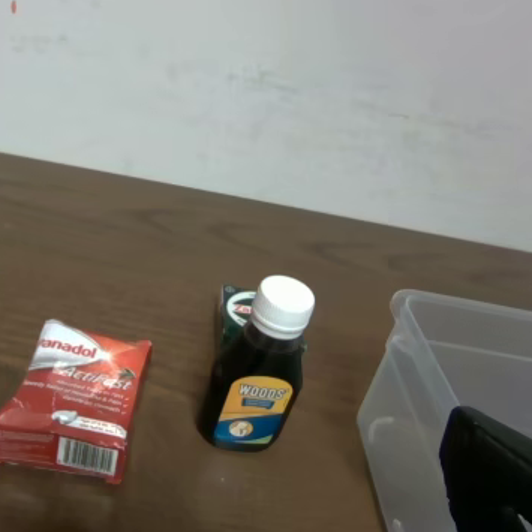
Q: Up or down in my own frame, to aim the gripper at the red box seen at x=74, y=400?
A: down
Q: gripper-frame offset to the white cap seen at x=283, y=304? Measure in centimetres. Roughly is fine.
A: 4 right, 5 down, 14 forward
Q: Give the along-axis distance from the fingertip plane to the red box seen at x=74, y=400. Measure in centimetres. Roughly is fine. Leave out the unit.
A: 13
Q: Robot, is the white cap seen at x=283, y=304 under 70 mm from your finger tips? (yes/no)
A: No
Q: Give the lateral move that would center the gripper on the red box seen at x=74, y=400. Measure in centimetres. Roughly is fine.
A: 7 left
